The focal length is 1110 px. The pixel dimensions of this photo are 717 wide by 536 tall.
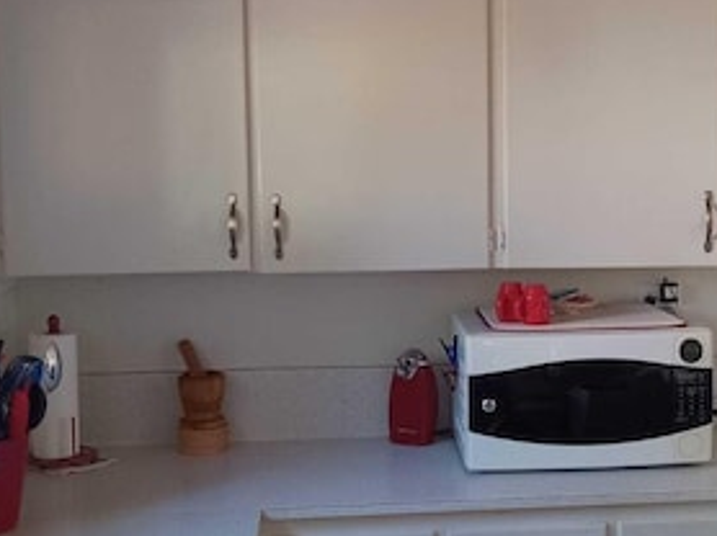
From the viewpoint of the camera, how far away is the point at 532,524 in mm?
2203

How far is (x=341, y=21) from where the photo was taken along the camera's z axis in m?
2.39

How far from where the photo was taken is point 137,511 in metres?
2.21

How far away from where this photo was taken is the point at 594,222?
2.44 m

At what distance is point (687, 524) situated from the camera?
7.24 ft

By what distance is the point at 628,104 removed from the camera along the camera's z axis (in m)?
2.41

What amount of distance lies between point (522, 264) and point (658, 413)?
17.5 inches

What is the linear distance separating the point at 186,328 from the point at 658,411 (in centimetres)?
114

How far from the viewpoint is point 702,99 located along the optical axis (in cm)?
242

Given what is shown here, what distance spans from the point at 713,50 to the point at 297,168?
95 cm

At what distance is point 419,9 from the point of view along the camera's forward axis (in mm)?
2393

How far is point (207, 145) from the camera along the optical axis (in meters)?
2.41

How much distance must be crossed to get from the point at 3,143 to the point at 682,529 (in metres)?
1.62

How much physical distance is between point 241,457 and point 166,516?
43cm

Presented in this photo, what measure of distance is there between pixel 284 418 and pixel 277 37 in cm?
92

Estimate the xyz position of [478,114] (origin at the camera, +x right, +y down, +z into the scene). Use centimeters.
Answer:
(26, -33, 241)

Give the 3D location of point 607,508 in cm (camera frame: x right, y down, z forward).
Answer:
(50, 49, 221)

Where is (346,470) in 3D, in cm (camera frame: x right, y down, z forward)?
(-2, 44, 242)
